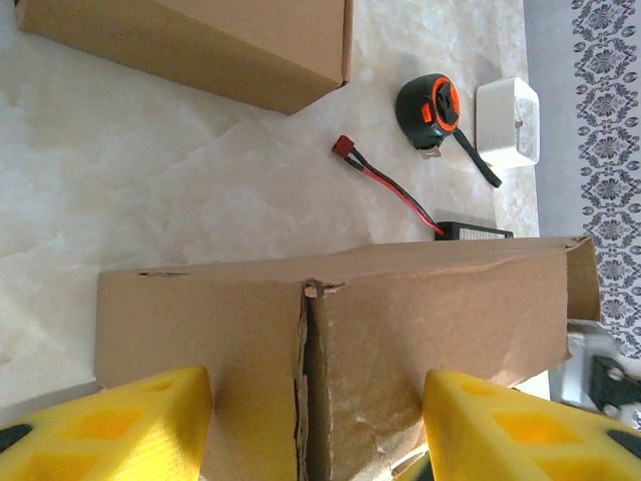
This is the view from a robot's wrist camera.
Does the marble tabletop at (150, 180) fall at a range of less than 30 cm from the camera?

Yep

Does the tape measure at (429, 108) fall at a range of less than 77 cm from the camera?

Yep

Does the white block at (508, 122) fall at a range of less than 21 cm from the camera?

Nope

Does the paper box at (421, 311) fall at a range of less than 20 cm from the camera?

Yep

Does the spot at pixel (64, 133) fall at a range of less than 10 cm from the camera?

Nope

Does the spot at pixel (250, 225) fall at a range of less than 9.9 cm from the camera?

Nope

